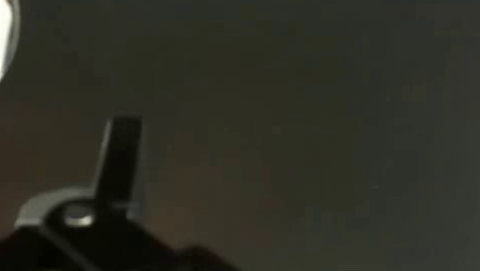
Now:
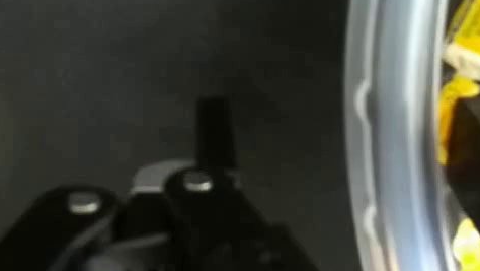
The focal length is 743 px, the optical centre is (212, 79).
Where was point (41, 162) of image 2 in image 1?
out of view
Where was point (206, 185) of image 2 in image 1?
on the gripper
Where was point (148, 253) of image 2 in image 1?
on the gripper
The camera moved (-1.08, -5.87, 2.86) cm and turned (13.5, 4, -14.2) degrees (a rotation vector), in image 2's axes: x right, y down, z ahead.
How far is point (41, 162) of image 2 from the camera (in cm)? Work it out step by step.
In image 1: out of view, so can't triangulate
Estimated depth ≈ 19.6 cm
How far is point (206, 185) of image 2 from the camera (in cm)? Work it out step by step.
In image 1: it moves with the camera, so can't triangulate
Estimated depth ≈ 12.4 cm
